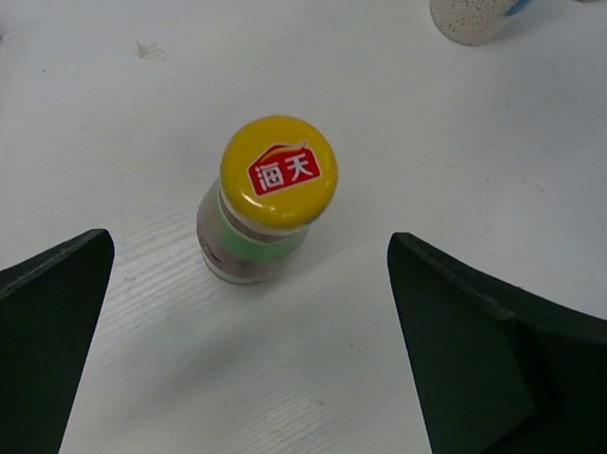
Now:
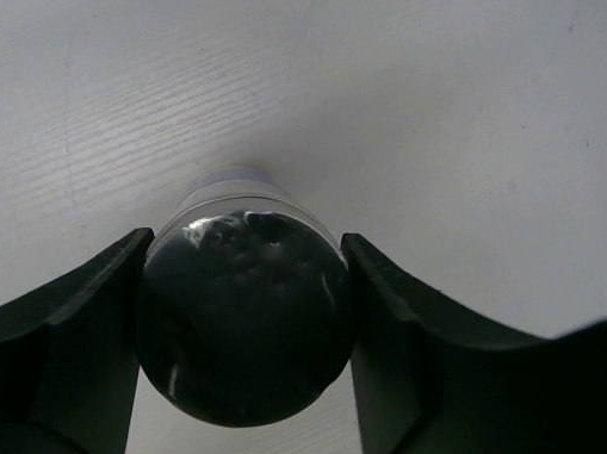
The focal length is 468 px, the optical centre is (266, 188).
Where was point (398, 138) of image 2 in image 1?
[389, 194]
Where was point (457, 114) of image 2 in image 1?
[433, 173]
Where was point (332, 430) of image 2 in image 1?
out of view
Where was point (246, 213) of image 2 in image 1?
moved
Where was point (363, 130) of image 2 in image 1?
[360, 188]
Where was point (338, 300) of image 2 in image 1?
moved
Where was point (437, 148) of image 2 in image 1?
[422, 200]
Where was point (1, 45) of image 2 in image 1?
[75, 137]
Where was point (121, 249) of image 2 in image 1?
on the gripper
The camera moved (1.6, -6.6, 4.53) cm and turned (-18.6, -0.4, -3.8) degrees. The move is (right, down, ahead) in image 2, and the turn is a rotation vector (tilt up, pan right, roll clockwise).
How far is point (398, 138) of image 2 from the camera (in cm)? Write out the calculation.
Same point in image 1: (389, 194)
Lens distortion: small
With the camera's turn undone = (389, 194) rotated by (18.6, 0.4, 3.8) degrees = (403, 46)
Disparity in y = 46 - 138 = -92 px
Pixels from centre = 46 - 188 = -142 px
Depth = (focal length * move down - pixels from centre * move ahead) / disparity = (468 * (-6.6) - (-142) * 4.53) / (-92) = (-3088.8 - (-643.26)) / (-92) = -2445.54 / (-92) = 26.6 cm
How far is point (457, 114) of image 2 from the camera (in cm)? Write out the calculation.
Same point in image 1: (433, 173)
Lens distortion: small
With the camera's turn undone = (433, 173) rotated by (18.6, 0.4, 3.8) degrees = (453, 26)
Disparity in y = 26 - 114 = -88 px
Pixels from centre = 26 - 188 = -162 px
Depth = (focal length * move down - pixels from centre * move ahead) / disparity = (468 * (-6.6) - (-162) * 4.53) / (-88) = (-3088.8 - (-733.86)) / (-88) = -2354.94 / (-88) = 26.8 cm
